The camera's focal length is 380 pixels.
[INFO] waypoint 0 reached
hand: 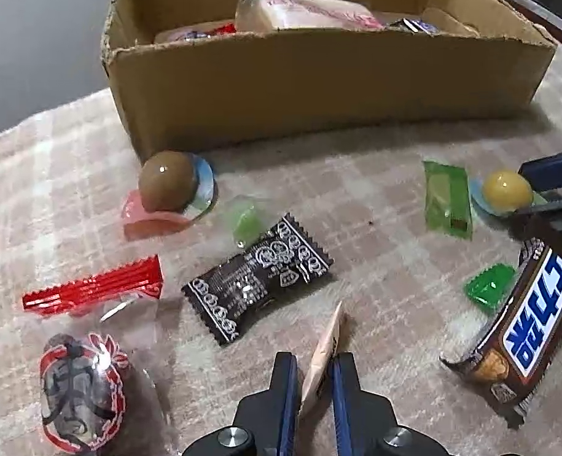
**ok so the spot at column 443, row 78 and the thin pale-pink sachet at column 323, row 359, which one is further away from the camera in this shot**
spot at column 443, row 78

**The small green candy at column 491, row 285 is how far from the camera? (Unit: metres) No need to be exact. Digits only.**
0.14

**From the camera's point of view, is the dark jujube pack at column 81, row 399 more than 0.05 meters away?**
yes

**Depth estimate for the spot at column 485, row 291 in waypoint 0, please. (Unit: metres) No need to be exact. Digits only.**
0.14

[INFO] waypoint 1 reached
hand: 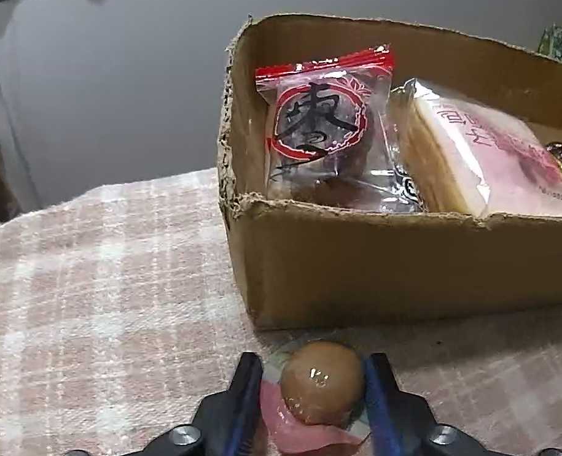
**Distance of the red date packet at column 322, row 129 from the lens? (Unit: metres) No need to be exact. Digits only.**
0.11

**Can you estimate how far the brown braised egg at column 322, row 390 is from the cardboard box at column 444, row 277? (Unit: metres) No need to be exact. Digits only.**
0.05

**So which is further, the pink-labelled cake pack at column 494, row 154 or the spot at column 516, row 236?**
pink-labelled cake pack at column 494, row 154

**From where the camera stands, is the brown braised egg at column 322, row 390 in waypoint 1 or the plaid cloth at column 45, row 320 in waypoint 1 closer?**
brown braised egg

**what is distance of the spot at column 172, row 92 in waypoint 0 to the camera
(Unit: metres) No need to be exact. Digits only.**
0.15

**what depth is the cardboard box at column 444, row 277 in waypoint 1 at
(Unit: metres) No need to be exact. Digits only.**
0.11

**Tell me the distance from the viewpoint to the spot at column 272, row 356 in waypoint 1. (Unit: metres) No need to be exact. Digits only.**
0.13

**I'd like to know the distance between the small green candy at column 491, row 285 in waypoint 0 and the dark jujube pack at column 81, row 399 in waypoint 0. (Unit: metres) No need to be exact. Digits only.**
0.16

